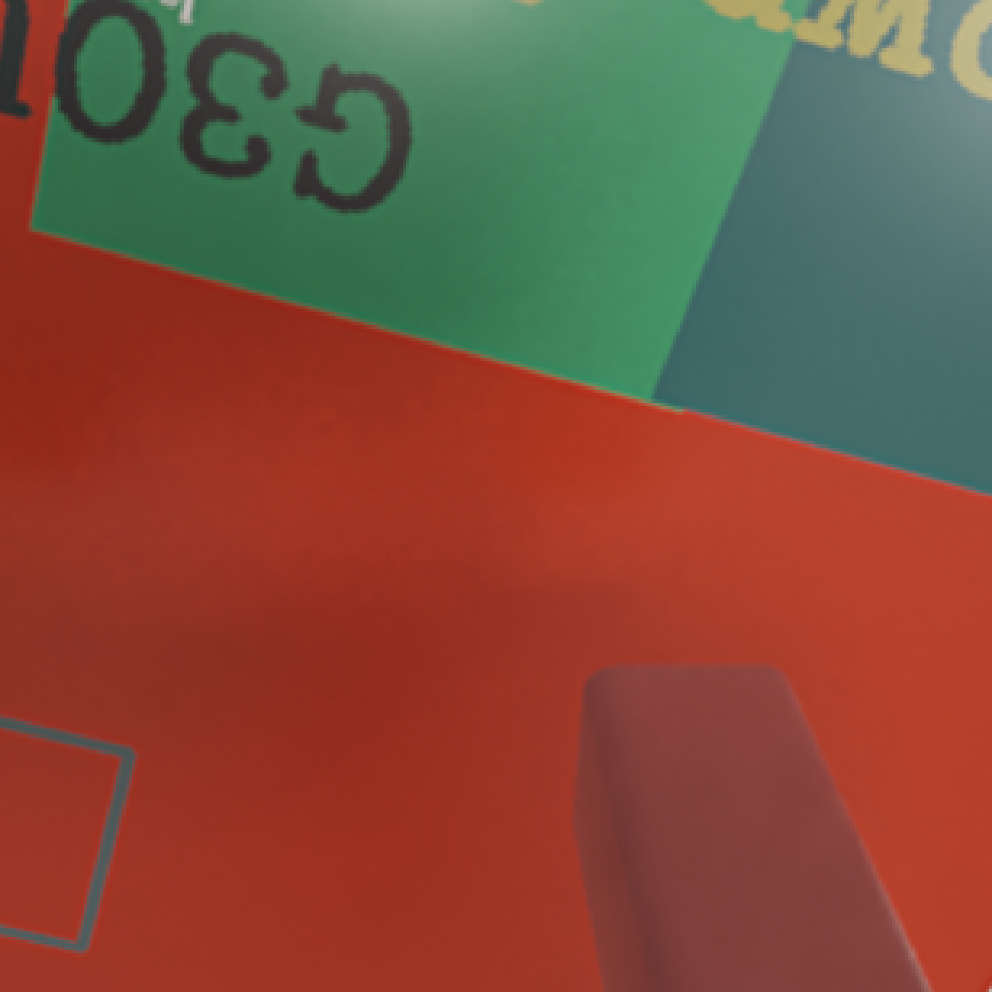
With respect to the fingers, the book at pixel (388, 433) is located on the right.
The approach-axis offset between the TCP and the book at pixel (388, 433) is 29 mm.
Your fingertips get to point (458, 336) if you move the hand 16 mm right, 19 mm up and 29 mm forward.
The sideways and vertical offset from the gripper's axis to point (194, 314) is 5 mm left and 21 mm up.
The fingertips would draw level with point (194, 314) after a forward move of 29 mm.
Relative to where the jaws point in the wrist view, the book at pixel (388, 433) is 11 mm up.
